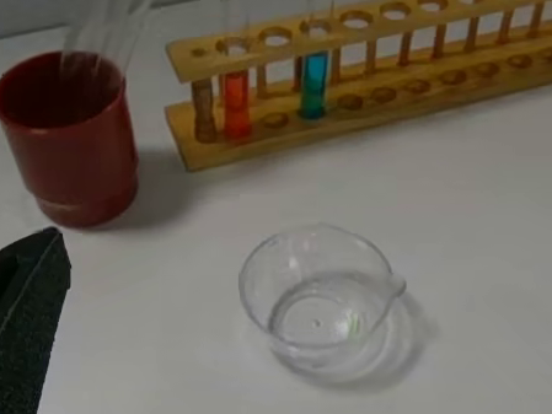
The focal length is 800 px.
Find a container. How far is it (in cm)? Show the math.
Location: (321, 301)
Endpoints: (243, 268), (385, 323)
Size in the image = √((385 - 243)² + (323 - 268)²) = 152 px
Actual size ≈ 9.1 cm
Distance from the camera = focal length · actual size / size in the image = 800 · 9.1 / 152 = 47.9 cm
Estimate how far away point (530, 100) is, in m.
0.603
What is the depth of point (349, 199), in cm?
53.9
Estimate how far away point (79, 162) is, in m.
0.477
